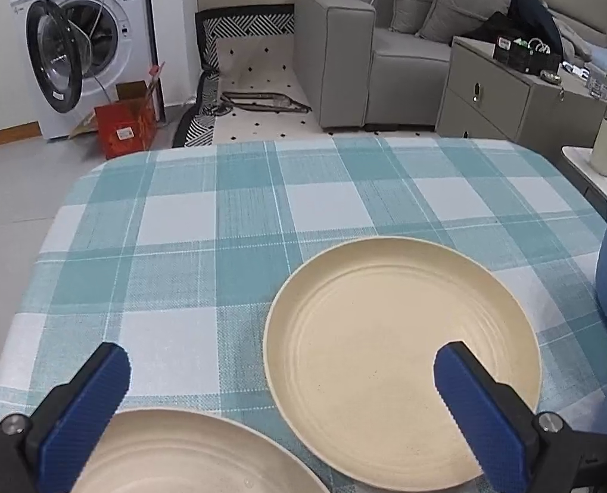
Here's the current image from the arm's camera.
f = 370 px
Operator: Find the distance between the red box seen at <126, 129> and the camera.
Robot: 118.0 centimetres
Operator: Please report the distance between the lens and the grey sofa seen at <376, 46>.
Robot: 127.3 centimetres
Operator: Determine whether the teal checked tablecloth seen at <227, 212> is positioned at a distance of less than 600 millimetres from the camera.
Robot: Yes
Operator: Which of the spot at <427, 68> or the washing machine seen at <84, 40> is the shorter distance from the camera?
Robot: The washing machine seen at <84, 40>
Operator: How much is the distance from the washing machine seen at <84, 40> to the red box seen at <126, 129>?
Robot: 39.1 centimetres
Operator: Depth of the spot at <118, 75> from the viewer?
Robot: 125.9 centimetres
